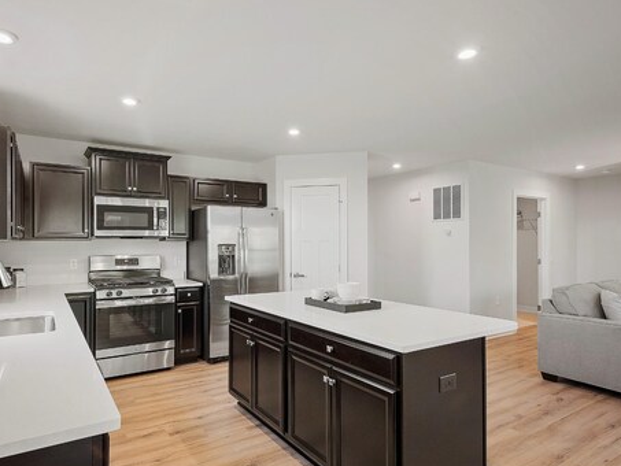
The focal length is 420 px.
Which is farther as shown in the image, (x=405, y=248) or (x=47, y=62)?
(x=405, y=248)

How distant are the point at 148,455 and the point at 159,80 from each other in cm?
250

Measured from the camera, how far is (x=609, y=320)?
3.74 metres

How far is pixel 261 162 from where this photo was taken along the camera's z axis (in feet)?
18.5

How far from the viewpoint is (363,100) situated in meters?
3.42

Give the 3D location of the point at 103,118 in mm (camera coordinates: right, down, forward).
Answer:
(-1879, -1034, 3683)

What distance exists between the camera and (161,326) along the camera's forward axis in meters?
4.20

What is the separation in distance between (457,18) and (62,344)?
246 cm

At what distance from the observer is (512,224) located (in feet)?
21.2

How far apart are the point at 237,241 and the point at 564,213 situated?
19.2 ft

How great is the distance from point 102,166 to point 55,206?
60 centimetres

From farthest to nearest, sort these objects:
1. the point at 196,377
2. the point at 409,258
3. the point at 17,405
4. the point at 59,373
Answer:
1. the point at 409,258
2. the point at 196,377
3. the point at 59,373
4. the point at 17,405

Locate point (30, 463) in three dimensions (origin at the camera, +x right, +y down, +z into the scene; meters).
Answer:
(-0.67, 0.55, 0.94)

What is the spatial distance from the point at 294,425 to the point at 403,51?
2.36 meters

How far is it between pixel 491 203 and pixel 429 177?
0.95 metres

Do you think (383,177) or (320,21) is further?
(383,177)

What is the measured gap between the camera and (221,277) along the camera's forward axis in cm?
456

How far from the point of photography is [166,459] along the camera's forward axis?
2460mm

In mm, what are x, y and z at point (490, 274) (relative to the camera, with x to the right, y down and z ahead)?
(2551, 605, 6103)

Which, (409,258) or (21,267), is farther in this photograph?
(409,258)

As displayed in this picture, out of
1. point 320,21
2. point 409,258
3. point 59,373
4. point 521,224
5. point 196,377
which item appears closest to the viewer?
point 59,373

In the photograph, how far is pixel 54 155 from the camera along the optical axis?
14.1 feet

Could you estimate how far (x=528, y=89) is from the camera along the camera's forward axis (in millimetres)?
3246
